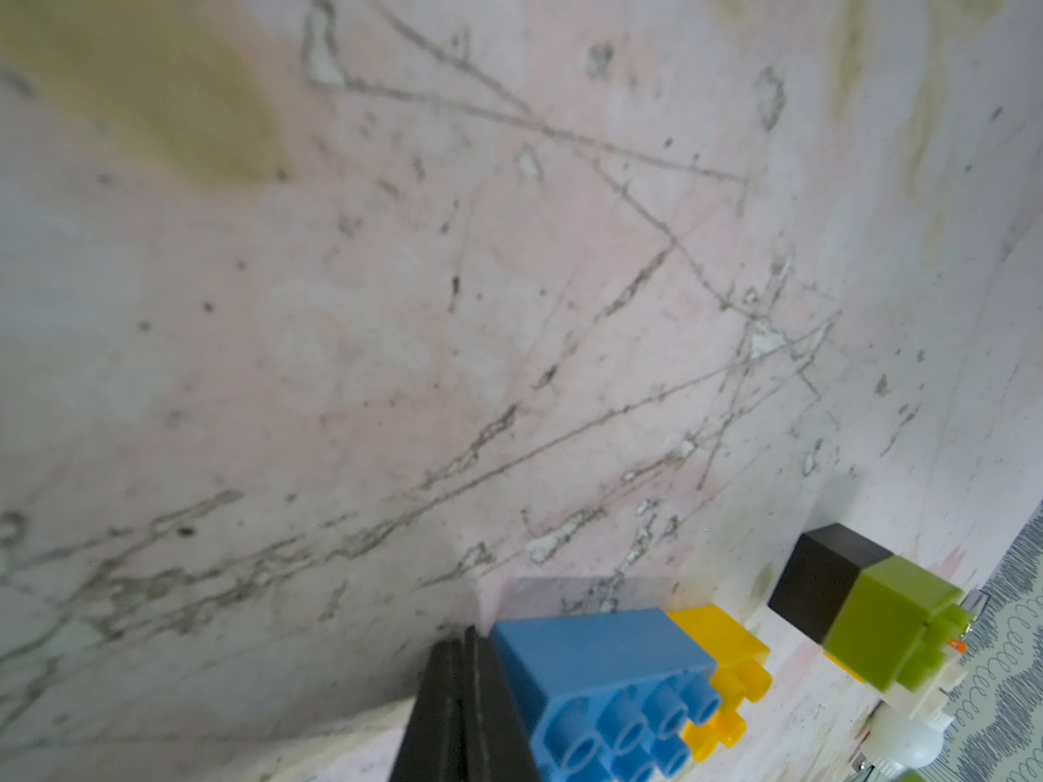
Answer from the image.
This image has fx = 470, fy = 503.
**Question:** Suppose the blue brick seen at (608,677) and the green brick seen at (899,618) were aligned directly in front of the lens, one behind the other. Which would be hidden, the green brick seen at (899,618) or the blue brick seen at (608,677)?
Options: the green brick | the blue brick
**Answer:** the green brick

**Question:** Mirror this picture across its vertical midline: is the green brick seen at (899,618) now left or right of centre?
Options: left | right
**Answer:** left

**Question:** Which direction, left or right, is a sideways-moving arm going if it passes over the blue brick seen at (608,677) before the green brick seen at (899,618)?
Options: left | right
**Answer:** right

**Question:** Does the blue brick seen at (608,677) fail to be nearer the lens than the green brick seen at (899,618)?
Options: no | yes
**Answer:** no

